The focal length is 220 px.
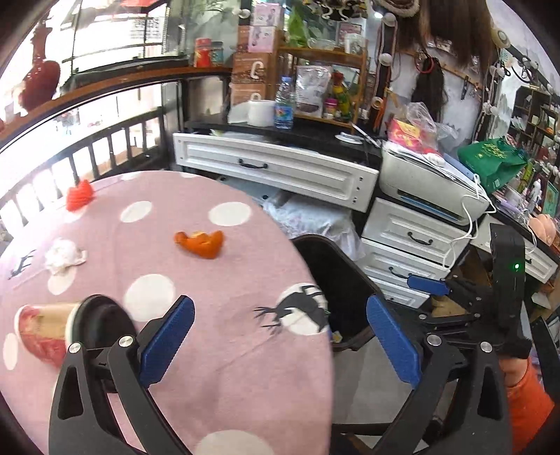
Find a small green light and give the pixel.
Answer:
(516, 267)

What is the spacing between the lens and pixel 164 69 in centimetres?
53.7

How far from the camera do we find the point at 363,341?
0.36 metres

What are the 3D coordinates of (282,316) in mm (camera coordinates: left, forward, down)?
(-2, 215, 86)

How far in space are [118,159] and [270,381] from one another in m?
1.46

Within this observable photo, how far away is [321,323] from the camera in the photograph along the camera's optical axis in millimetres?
211

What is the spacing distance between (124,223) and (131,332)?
0.697 feet

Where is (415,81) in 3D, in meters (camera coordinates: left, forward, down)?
(-0.582, 0.616, -0.664)

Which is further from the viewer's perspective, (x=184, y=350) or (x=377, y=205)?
(x=377, y=205)

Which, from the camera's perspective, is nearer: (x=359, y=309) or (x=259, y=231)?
(x=259, y=231)

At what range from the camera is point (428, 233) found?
636 millimetres

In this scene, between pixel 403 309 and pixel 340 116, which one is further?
pixel 340 116

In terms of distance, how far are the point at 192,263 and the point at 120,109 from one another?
1.34 m

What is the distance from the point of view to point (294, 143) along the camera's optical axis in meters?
0.66

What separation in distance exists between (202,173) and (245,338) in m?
0.93

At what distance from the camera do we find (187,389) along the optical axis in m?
0.14

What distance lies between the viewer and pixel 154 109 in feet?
3.54

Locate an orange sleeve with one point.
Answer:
(528, 398)

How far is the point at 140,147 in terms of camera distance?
1.15 metres
